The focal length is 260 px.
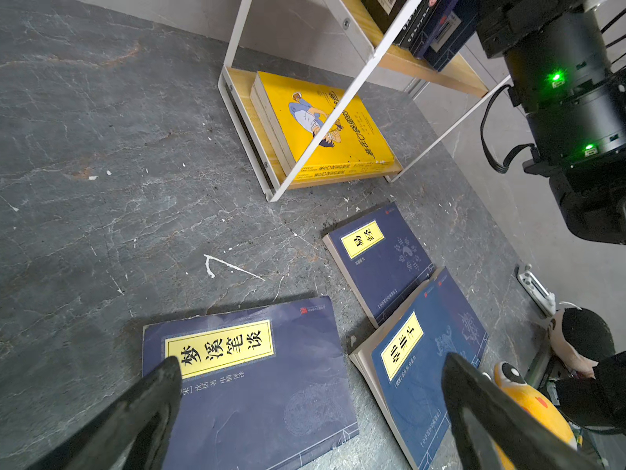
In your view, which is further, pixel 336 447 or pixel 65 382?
pixel 336 447

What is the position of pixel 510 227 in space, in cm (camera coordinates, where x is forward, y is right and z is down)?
(73.6, 55.4, -2.1)

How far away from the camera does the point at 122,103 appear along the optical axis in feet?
0.996

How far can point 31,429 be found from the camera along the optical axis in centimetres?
17.4

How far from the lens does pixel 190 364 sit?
217 millimetres

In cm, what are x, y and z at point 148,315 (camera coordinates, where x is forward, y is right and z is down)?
(23.0, -14.2, 6.4)

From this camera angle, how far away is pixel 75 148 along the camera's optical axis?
257 mm

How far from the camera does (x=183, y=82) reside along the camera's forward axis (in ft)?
1.202

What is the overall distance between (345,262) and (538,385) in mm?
426

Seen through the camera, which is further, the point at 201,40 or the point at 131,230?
the point at 201,40

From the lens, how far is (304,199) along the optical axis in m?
0.386

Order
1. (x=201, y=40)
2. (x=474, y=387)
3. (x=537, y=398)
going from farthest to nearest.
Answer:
(x=201, y=40) > (x=537, y=398) > (x=474, y=387)

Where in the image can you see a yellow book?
(298, 132)

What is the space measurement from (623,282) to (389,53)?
2.567 ft

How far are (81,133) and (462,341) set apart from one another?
53.4 cm

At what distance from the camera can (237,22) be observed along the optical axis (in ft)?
1.085

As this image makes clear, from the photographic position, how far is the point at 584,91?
19.9 cm

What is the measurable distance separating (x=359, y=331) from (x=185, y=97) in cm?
37.3
